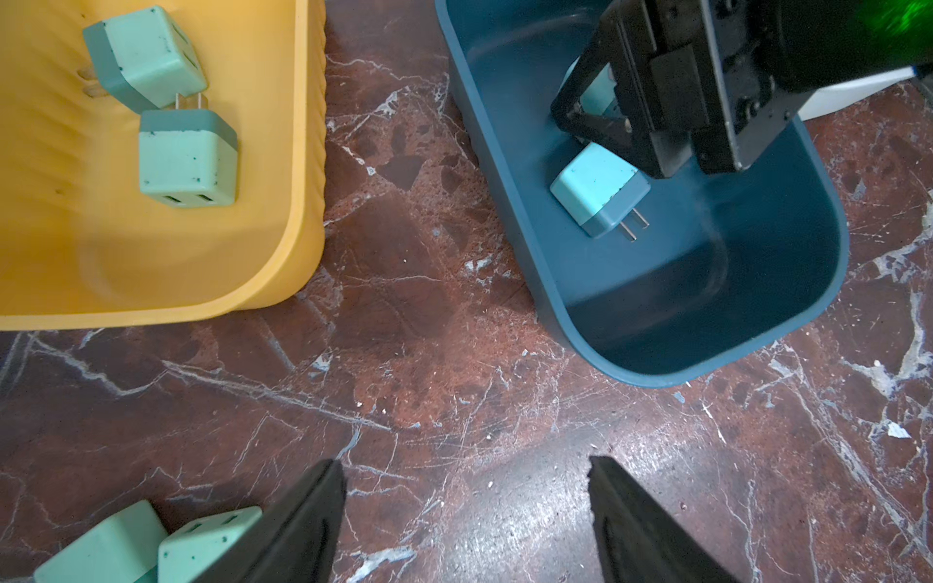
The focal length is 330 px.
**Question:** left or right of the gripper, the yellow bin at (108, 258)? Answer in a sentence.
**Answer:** To center on the yellow bin at (108, 258), the arm must translate left.

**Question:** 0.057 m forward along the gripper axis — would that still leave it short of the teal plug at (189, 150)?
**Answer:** Yes

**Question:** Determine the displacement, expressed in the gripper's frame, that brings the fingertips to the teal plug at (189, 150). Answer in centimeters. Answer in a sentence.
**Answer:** Measured from the fingertips in the gripper's own frame, the teal plug at (189, 150) lies 15.2 cm to the left, 7.1 cm up and 13.2 cm forward.

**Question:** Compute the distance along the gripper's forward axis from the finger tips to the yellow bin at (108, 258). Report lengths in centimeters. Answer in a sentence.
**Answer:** For the fingertips to be even with the yellow bin at (108, 258), the arm must advance 11.8 cm.

